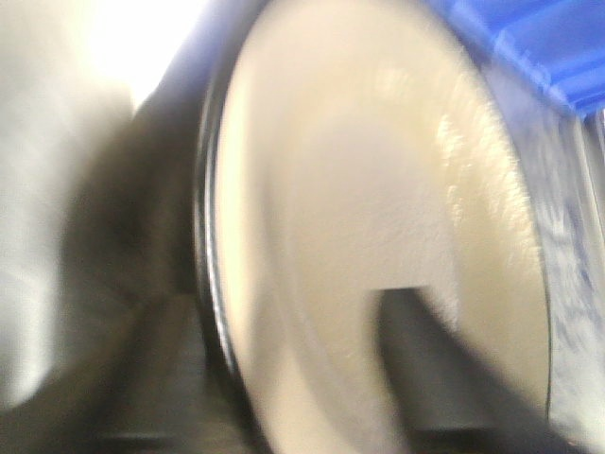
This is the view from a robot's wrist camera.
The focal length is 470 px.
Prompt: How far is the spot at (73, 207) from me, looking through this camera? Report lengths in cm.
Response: 12.6

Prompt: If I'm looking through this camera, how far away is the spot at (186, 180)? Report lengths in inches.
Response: 6.0

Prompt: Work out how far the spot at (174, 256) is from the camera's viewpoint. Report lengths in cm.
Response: 14.3

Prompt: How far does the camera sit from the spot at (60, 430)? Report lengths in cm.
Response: 6.2

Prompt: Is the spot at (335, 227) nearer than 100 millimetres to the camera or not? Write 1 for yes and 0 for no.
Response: 0

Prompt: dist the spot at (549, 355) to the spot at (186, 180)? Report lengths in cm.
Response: 19.3

